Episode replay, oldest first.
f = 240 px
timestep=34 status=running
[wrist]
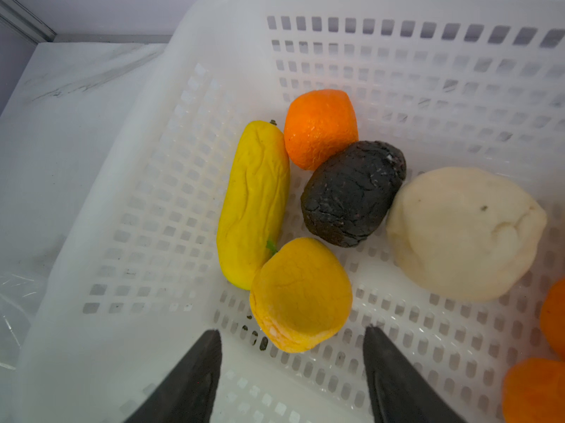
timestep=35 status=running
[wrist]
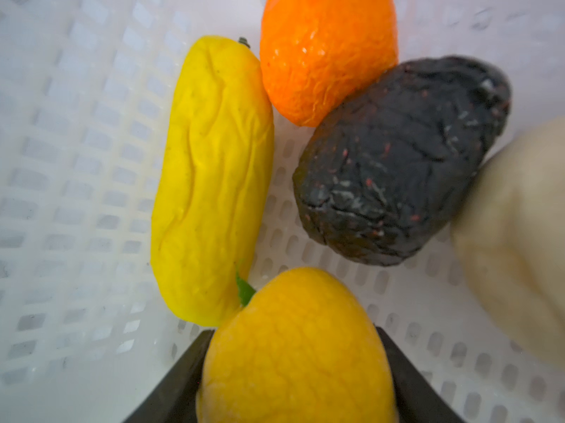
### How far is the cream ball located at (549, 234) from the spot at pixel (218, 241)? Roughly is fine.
10 centimetres

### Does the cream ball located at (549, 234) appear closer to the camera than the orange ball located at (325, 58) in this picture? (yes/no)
yes

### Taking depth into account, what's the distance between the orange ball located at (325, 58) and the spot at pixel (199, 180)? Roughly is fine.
6 centimetres

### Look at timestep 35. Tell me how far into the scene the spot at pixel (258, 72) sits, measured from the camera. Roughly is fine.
10 centimetres

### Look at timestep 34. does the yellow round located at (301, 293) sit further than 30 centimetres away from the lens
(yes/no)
no

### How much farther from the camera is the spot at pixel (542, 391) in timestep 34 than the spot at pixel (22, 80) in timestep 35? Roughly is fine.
3 centimetres

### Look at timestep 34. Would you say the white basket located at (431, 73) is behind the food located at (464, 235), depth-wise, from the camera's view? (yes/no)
yes

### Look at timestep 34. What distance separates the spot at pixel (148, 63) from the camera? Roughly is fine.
32 centimetres

